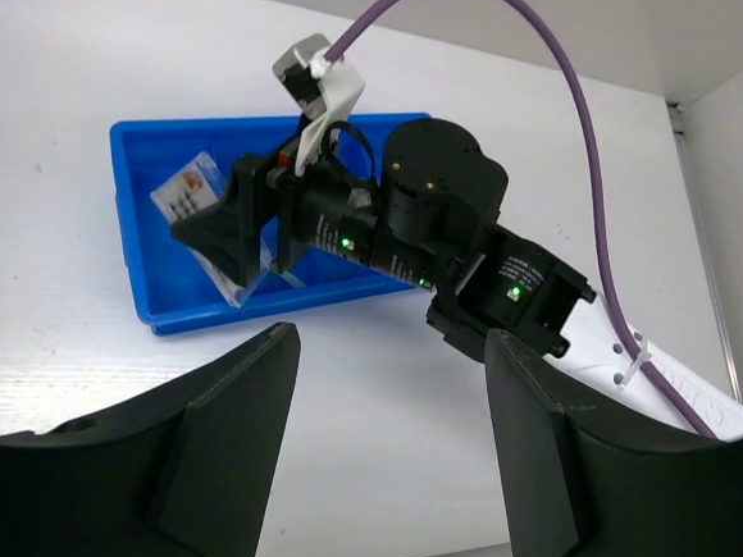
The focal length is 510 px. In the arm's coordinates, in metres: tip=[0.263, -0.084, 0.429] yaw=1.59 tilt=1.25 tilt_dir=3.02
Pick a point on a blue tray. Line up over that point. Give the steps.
Blue tray: at (293, 298)
Spot straight below the gripper: (246, 420)
Offset right in the image ≈ 0.024 m
Offset up in the image ≈ 0.110 m
Image right, in the arm's axes = (cos(yaw), sin(yaw)) = (cos(1.59), sin(1.59)) = (-0.019, 1.000)
Image up, in the arm's axes = (-sin(yaw), cos(yaw)) = (-1.000, -0.019)
Move = offset right * image right + offset up * image up = 0.024 * (-0.019, 1.000) + 0.110 * (-1.000, -0.019) = (-0.110, 0.022) m
Target = tip + move = (0.263, -0.084) + (-0.110, 0.022) = (0.153, -0.062) m
Distance to move = sqrt((-0.110)^2 + 0.022^2) = 0.112 m
Lined up already (within 0.02 m)? 0.112 >= 0.02, so no
